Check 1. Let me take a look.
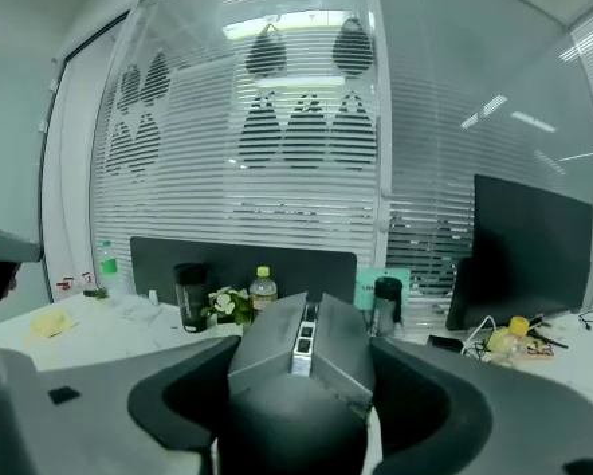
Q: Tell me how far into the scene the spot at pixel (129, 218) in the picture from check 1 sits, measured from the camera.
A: 71.1 cm.
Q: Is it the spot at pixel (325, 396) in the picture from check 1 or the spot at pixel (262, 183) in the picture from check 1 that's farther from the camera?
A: The spot at pixel (262, 183) in the picture from check 1.
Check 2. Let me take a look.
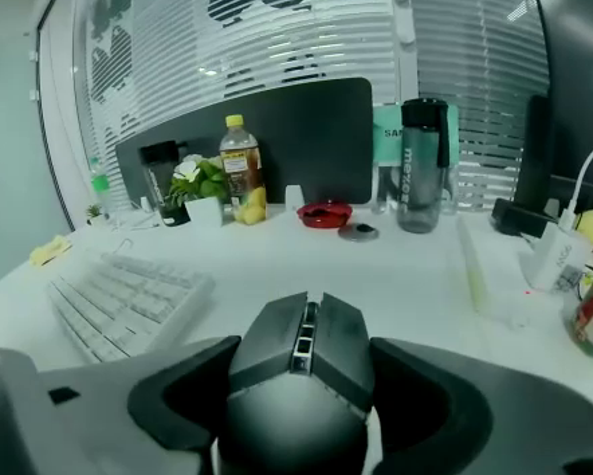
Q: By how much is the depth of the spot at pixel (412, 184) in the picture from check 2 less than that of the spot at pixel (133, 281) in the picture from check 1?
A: 39.8 cm.
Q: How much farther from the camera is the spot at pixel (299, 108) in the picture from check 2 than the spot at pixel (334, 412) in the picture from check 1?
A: 26.9 cm.
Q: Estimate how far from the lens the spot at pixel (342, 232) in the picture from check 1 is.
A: 57.7 cm.
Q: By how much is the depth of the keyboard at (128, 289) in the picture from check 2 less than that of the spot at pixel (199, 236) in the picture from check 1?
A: 46.9 cm.
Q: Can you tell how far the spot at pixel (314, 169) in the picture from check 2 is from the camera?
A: 38.4 cm.
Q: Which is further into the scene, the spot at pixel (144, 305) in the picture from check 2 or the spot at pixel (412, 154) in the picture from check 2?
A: The spot at pixel (412, 154) in the picture from check 2.
